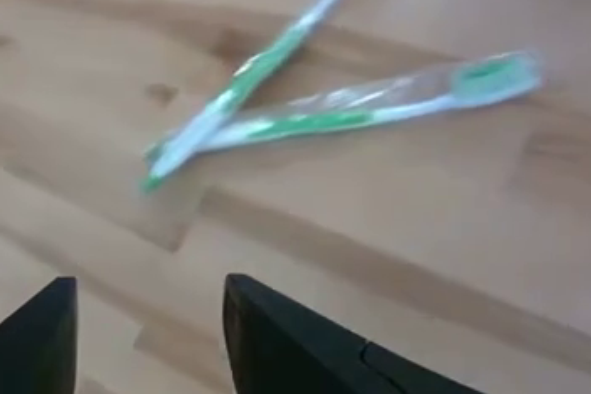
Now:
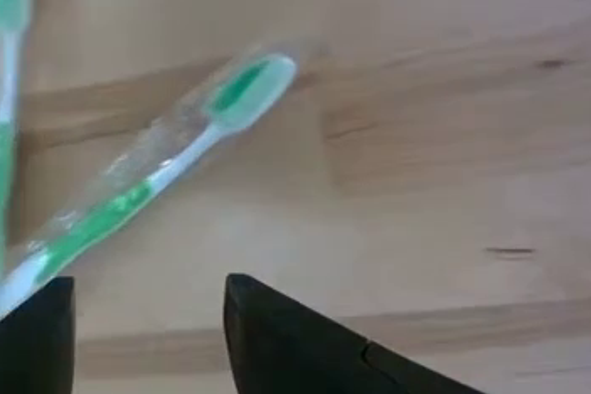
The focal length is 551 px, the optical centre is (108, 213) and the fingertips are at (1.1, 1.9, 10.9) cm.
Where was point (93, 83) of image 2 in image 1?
[377, 36]
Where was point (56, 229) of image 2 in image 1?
[283, 112]
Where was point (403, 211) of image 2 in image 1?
[555, 228]
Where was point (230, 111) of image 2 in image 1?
[469, 87]
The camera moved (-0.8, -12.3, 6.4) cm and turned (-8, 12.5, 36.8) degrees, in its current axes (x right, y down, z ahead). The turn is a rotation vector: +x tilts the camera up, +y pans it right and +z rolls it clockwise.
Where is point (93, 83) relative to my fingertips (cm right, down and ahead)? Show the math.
In image 1: (377, 36)
Lens distortion: small
Without the rotation = (377, 36) rotated by (8, -12.5, -36.8) degrees = (80, -131)
Shift in y = -131 - 83 = -214 px
Pixels from centre = -131 - 213 = -344 px
Depth = (focal length · move down - pixels from centre · move ahead) / shift = (551 · (-12.3) - (-344) · 6.4) / (-214) = (-6777.3 - (-2201.6)) / (-214) = -4575.7 / (-214) = 21.4 cm
Right of the camera = (x - centre x) · depth / focal length = (93 - 108) · 21.4 / 551 = -0.6 cm
Down from the camera = (y - centre y) · depth / focal length = (83 - 213) · 21.4 / 551 = -5.0 cm
Offset = (right, down, depth) - fingertips = (-0.6, -5.0, 21.4) - (1.1, 1.9, 10.9) = (-1.7, -6.9, 10.5) cm
Between the fingers? no
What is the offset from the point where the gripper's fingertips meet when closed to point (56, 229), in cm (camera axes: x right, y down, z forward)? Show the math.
In image 1: (283, 112)
Lens distortion: small
Without the rotation = (283, 112) rotated by (8, -12.5, -36.8) degrees = (50, -11)
Shift in y = -11 - 229 = -240 px
Pixels from centre = -11 - 213 = -224 px
Depth = (focal length · move down - pixels from centre · move ahead) / shift = (551 · (-12.3) - (-224) · 6.4) / (-240) = (-6777.3 - (-1433.6)) / (-240) = -5343.7 / (-240) = 22.3 cm
Right of the camera = (x - centre x) · depth / focal length = (56 - 108) · 22.3 / 551 = -2.1 cm
Down from the camera = (y - centre y) · depth / focal length = (229 - 213) · 22.3 / 551 = 0.6 cm
Offset = (right, down, depth) - fingertips = (-2.1, 0.6, 22.3) - (1.1, 1.9, 10.9) = (-3.2, -1.3, 11.4) cm
Between the fingers? no
